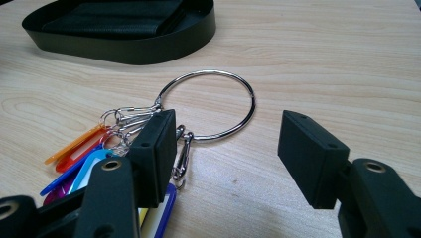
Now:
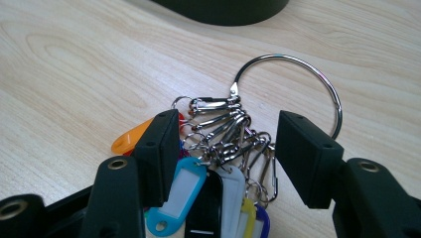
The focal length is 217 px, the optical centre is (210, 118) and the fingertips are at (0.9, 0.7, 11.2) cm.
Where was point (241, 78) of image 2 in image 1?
[168, 93]
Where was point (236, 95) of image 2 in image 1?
[158, 103]
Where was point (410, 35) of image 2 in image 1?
[315, 37]
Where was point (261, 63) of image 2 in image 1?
[187, 80]
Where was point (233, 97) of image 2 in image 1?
[156, 105]
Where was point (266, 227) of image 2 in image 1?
[170, 198]
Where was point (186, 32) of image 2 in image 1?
[127, 73]
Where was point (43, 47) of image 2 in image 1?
[13, 105]
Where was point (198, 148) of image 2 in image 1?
[119, 147]
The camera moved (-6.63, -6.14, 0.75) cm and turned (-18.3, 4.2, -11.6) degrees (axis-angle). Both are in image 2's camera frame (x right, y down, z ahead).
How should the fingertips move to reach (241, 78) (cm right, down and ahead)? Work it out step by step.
Same point in image 1: (168, 93)
Lens distortion: small
Without the rotation = (168, 93) rotated by (18.3, -4.2, 11.6) degrees = (160, 6)
Shift in x = 160 - 241 = -81 px
Pixels from centre = 160 - 210 = -50 px
Depth = (focal length · move right - pixels from centre · move ahead) / shift = (217 · (-6.63) - (-50) · 0.75) / (-81) = (-1438.71 - (-37.5)) / (-81) = -1401.21 / (-81) = 17.3 cm
Right of the camera = (x - centre x) · depth / focal length = (241 - 210) · 17.3 / 217 = 2.5 cm
Down from the camera = (y - centre y) · depth / focal length = (78 - 118) · 17.3 / 217 = -3.2 cm
From the fingertips = (right, down, depth) - fingertips = (2.5, -3.2, 17.3) - (0.9, 0.7, 11.2) = (1.6, -3.9, 6.1) cm
Between the fingers? no
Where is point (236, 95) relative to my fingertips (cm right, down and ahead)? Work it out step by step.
Same point in image 1: (158, 103)
Lens distortion: small
Without the rotation = (158, 103) rotated by (18.3, -4.2, 11.6) degrees = (148, 15)
Shift in x = 148 - 236 = -88 px
Pixels from centre = 148 - 210 = -62 px
Depth = (focal length · move right - pixels from centre · move ahead) / shift = (217 · (-6.63) - (-62) · 0.75) / (-88) = (-1438.71 - (-46.5)) / (-88) = -1392.21 / (-88) = 15.8 cm
Right of the camera = (x - centre x) · depth / focal length = (236 - 210) · 15.8 / 217 = 1.9 cm
Down from the camera = (y - centre y) · depth / focal length = (95 - 118) · 15.8 / 217 = -1.7 cm
From the fingertips = (right, down, depth) - fingertips = (1.9, -1.7, 15.8) - (0.9, 0.7, 11.2) = (1.0, -2.4, 4.6) cm
Between the fingers? no
